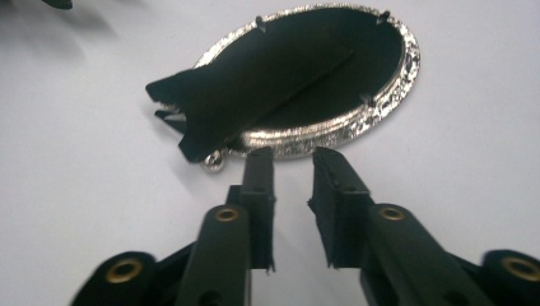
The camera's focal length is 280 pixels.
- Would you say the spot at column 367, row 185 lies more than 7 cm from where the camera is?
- yes
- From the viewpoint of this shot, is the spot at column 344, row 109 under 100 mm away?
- no
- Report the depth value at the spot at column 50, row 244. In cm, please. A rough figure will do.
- 14 cm from the camera.
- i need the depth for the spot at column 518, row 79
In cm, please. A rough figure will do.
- The spot at column 518, row 79 sits about 19 cm away.
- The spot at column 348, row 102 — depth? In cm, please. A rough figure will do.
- Approximately 17 cm.
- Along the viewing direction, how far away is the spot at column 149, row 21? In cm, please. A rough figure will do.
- Its depth is about 23 cm.
